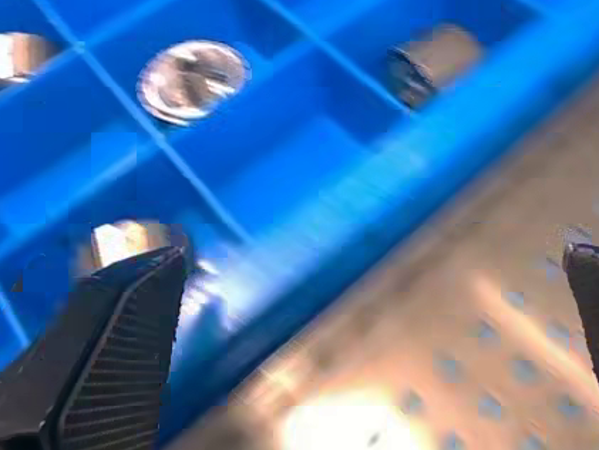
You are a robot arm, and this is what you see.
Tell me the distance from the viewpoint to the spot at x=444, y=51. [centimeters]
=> Roughly 17.1 centimeters from the viewpoint.
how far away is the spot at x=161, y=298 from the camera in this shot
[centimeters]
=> Around 8.9 centimeters.
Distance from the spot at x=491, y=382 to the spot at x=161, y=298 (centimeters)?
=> 10.6 centimeters
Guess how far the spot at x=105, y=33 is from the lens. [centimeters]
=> The camera is 18.6 centimeters from the spot at x=105, y=33.
